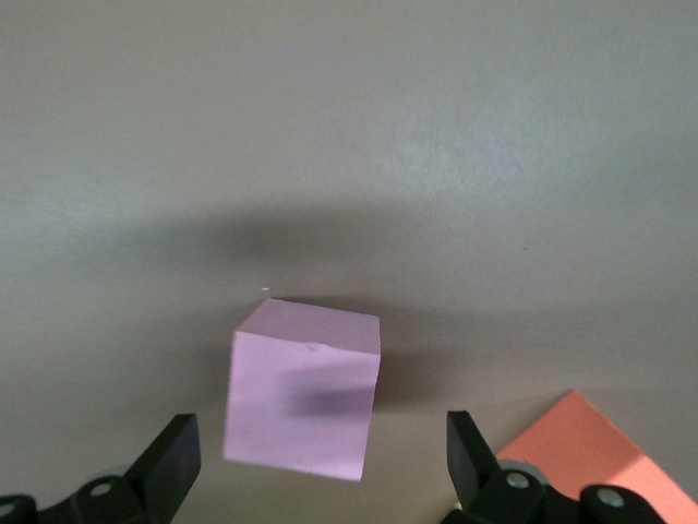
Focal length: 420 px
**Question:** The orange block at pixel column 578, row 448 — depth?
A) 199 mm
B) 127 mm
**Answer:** A

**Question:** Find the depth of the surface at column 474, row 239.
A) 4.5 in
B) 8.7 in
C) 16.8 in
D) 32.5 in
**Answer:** B

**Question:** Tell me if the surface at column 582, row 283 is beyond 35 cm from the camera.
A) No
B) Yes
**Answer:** A

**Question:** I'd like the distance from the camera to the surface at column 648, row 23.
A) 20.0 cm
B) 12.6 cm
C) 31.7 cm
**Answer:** A

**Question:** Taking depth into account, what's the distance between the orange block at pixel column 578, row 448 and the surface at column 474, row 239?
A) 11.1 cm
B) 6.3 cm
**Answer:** A

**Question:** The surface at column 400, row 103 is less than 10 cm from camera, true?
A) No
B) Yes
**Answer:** A

